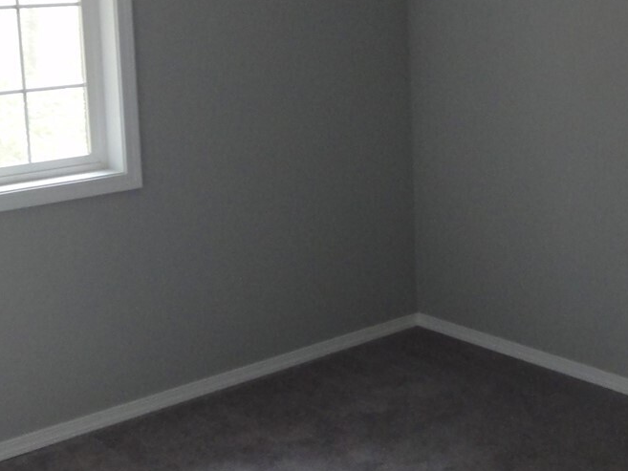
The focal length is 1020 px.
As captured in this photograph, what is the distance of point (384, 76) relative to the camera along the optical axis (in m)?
4.29

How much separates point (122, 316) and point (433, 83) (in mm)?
1587

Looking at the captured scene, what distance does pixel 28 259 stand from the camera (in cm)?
352

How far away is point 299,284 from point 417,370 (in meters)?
0.59

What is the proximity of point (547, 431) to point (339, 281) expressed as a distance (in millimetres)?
1175

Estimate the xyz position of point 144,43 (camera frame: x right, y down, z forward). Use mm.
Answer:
(-595, -682, 3614)

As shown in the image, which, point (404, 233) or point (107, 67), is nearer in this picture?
point (107, 67)

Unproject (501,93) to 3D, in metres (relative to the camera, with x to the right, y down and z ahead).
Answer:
(0.75, -0.57, 3.98)

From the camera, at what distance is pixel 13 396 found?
3.57m

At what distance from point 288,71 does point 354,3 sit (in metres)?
0.42

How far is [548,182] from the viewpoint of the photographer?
153 inches

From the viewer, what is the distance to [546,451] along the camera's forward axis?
3.35m

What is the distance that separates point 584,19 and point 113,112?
5.66 ft

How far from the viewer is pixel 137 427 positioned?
3.75 m

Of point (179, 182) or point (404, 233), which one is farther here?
point (404, 233)

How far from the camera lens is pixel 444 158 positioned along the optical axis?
4300 mm

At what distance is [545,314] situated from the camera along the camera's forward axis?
401 centimetres

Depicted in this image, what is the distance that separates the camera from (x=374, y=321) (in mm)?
4469

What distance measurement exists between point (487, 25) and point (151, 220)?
1.51 m

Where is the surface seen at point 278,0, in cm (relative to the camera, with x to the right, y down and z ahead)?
(-14, -91, 390)
